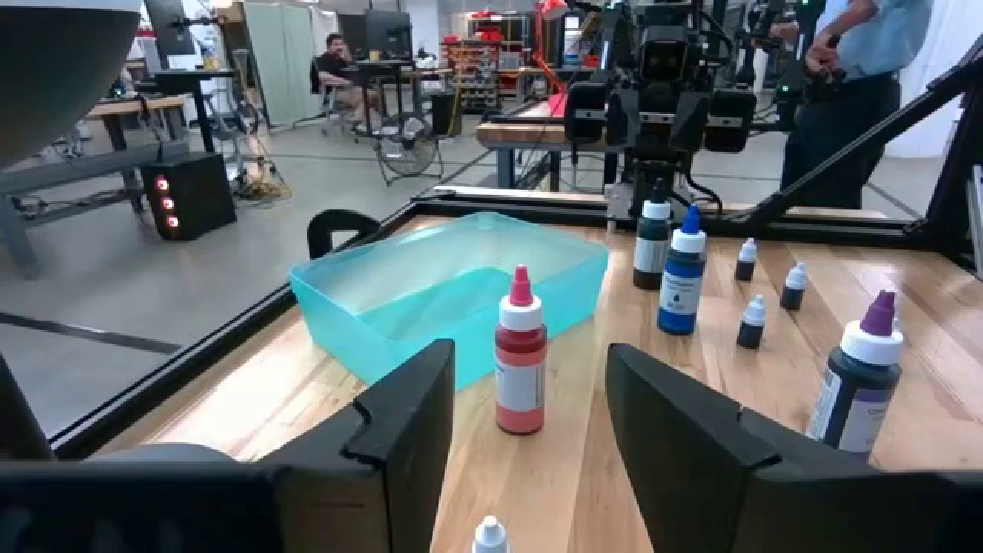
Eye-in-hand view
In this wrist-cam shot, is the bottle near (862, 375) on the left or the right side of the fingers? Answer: Right, that's it.
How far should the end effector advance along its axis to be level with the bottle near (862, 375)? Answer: Roughly 12.5 cm ahead of the tips.
